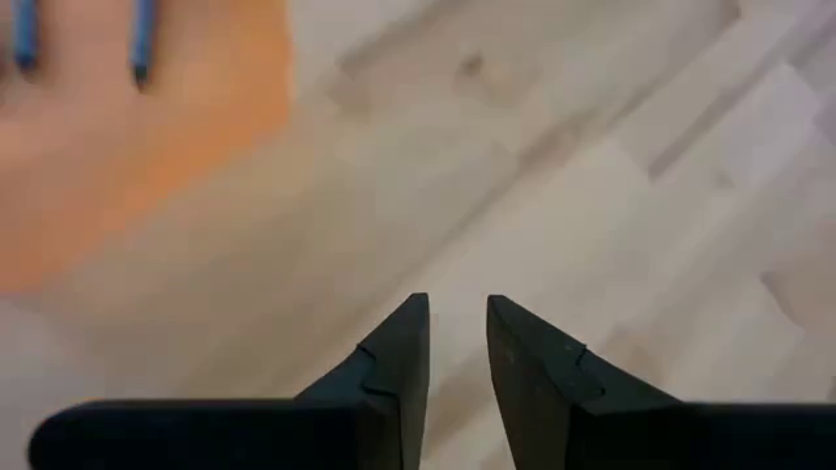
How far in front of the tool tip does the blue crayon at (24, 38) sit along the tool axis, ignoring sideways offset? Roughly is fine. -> 14 cm ahead.
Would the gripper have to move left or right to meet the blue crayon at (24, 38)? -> The answer is left.
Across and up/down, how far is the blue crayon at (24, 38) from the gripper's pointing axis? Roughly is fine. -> Go 21 cm to the left and 8 cm up.
